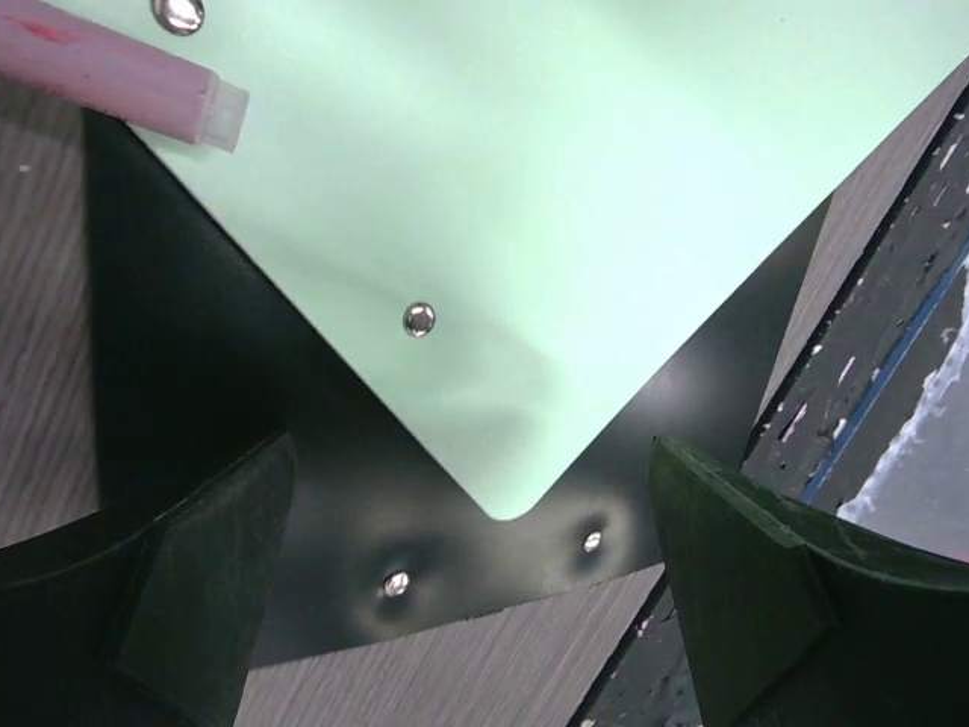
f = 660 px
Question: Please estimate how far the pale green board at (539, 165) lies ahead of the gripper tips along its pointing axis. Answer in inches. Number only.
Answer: 2.0

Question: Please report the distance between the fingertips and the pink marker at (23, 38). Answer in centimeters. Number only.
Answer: 10.6

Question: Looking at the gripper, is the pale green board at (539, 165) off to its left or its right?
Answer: right

